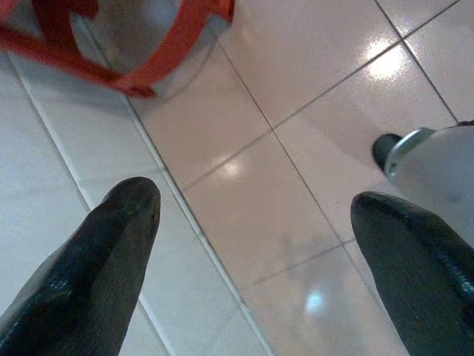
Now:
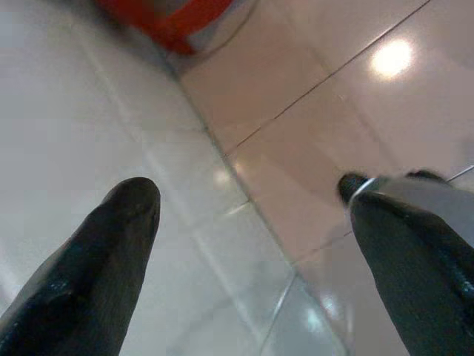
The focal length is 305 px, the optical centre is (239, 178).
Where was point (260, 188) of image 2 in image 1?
[212, 228]
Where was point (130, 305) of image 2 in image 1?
on the gripper
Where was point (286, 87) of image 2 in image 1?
[237, 138]
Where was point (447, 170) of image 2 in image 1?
hidden
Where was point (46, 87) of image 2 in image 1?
out of view
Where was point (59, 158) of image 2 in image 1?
out of view
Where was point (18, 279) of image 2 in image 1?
out of view
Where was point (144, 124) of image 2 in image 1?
[96, 181]
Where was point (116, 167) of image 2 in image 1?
[59, 235]
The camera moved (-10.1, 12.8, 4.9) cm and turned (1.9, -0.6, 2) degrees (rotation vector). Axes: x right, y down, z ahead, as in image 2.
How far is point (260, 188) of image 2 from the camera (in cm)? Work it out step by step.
In image 1: (212, 228)
Lens distortion: small
Without the rotation = (212, 228) rotated by (-1.9, 0.6, -2) degrees = (217, 239)
Shift in y = 239 − 188 = 51 px
Pixels from centre = 239 − 178 = 61 px
Depth = (focal length × move down − pixels from centre × move ahead) ÷ shift = (305 × 12.8 − 61 × 4.9) ÷ 51 = (3904 − 298.9) ÷ 51 = 3605.1 ÷ 51 = 70.7 cm
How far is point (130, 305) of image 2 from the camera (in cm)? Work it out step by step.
In image 1: it moves with the camera, so can't triangulate
Depth by eye ≈ 8.0 cm
